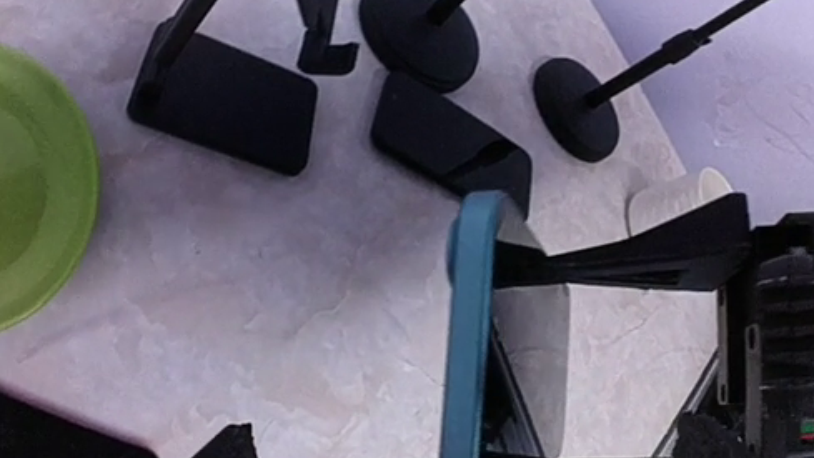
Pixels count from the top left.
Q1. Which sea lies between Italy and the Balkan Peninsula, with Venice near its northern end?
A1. The Adriatic Sea lies between Italy and the Balkan Peninsula.

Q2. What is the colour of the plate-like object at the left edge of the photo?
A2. The plate-like object at the left edge is green.

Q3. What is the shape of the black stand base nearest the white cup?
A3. The black stand base nearest the white cup is round.

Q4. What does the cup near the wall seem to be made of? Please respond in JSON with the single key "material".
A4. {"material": "paper or plastic"}

